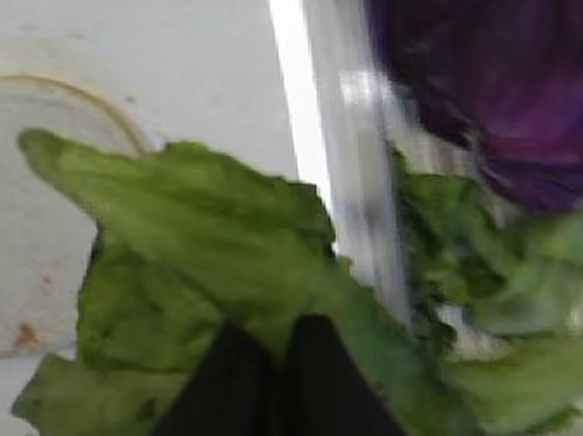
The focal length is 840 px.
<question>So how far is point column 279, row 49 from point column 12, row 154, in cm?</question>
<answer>About 9.4 cm, straight-line.</answer>
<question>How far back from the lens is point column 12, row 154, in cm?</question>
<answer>The camera is 26.5 cm from point column 12, row 154.</answer>
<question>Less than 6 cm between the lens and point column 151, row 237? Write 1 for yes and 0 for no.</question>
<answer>0</answer>
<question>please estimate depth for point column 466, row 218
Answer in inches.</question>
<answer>Around 10.7 in.</answer>
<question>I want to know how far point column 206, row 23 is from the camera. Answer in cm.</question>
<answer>Looks like 28.2 cm.</answer>
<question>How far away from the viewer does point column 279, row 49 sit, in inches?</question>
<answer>Depth: 11.2 in.</answer>
